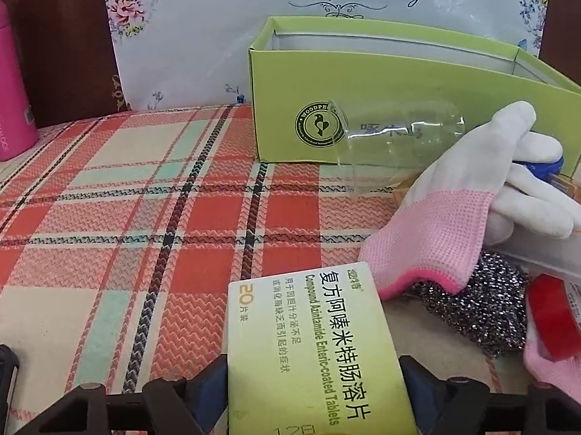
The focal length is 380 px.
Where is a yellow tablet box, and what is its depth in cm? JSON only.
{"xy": [316, 363], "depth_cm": 12.7}
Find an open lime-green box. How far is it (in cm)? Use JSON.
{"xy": [401, 96], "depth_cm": 23.0}
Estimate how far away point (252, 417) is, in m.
0.115
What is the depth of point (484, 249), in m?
0.164
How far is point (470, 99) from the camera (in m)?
0.227
